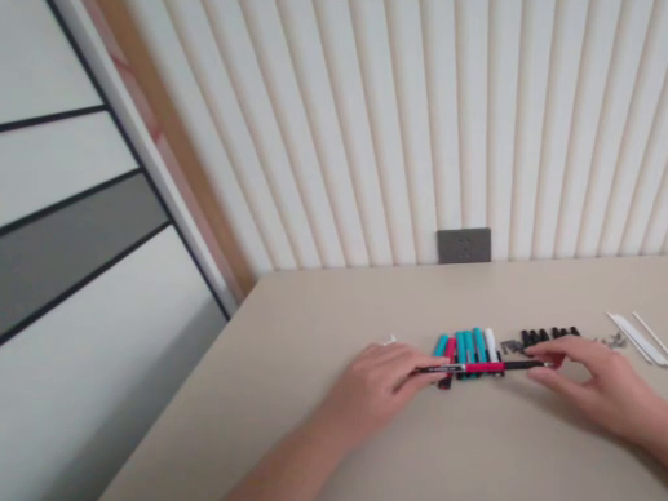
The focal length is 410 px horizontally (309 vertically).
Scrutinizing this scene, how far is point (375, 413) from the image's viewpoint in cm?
39.0

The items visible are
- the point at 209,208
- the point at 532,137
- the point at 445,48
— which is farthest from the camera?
the point at 209,208

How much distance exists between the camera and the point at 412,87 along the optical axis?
487mm

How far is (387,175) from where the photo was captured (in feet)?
1.925

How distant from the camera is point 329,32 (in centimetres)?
46.1

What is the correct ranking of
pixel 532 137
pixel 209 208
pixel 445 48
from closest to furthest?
pixel 445 48, pixel 532 137, pixel 209 208

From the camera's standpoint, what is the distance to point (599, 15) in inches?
14.75

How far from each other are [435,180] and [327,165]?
0.155m

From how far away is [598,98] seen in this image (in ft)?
1.452

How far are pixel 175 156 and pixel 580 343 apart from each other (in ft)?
1.933

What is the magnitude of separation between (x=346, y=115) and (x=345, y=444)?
1.545 ft

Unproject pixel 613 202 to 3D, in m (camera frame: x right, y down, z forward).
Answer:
(0.435, -0.096, 0.552)

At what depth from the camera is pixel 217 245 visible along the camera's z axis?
0.745 m

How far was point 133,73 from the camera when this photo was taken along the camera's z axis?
1.793 feet

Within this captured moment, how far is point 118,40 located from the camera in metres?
0.513

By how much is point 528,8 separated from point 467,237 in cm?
42.3

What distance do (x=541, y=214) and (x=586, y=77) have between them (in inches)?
10.80

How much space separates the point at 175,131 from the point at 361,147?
0.770ft

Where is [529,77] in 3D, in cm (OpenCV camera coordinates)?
(23.5, -29.0, 44.4)

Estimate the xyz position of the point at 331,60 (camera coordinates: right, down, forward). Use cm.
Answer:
(-0.6, -30.2, 48.4)

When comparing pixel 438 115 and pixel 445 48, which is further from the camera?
pixel 438 115

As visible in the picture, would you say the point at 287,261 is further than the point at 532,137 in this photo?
Yes

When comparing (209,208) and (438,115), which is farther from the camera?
(209,208)
